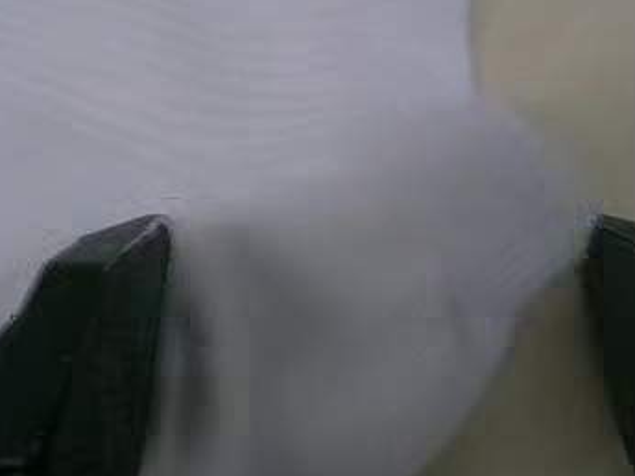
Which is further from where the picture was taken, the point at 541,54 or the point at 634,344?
the point at 541,54

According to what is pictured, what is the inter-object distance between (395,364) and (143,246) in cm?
3.3

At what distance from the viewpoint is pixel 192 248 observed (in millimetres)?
98

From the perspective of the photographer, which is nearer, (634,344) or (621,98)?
(634,344)

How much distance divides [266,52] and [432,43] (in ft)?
0.085

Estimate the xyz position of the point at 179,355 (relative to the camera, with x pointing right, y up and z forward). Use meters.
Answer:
(-0.017, -0.015, 0.094)

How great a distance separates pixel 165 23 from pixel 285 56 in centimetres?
2.1

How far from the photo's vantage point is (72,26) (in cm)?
11.6

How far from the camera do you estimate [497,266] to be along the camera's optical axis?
94mm

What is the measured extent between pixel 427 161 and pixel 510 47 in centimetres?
3.2

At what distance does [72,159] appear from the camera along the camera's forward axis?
0.109 m

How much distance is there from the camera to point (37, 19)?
0.117 metres

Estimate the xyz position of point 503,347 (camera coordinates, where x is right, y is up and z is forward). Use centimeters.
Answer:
(2.3, -1.4, 9.3)

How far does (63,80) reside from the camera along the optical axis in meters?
0.114

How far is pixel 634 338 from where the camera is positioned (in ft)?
0.272

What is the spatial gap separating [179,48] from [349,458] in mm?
66

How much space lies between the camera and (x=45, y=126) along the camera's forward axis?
0.368ft

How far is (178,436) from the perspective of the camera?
9.0 cm

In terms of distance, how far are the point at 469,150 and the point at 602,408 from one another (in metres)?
0.037

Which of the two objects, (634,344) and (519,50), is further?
(519,50)

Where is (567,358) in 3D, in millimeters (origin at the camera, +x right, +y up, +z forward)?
(32, -15, 95)
